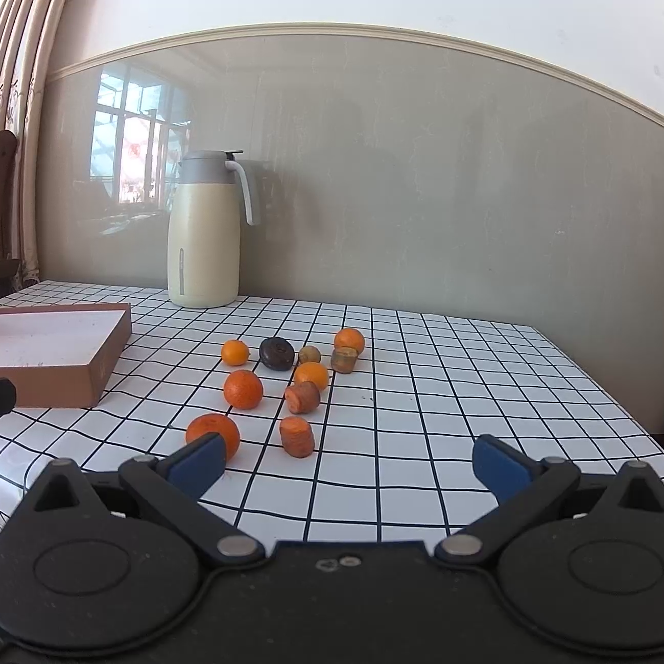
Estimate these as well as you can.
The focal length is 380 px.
What does the dark wrinkled doughnut-shaped fruit seen at x=276, y=351 measure across, in centimetres? Roughly is fine.
4 cm.
Estimate depth: the cream thermos jug. (Unit: centimetres) Roughly is fine.
57 cm.
Quick one: depth of the shallow cardboard tray, in centimetres? Roughly is fine.
39 cm.
Give the 3D distance separating the dark wrinkled doughnut-shaped fruit seen at x=276, y=351 and the shallow brown cardboard box seen at x=74, y=386. (Unit: centimetres) Roughly is fine.
23 cm.
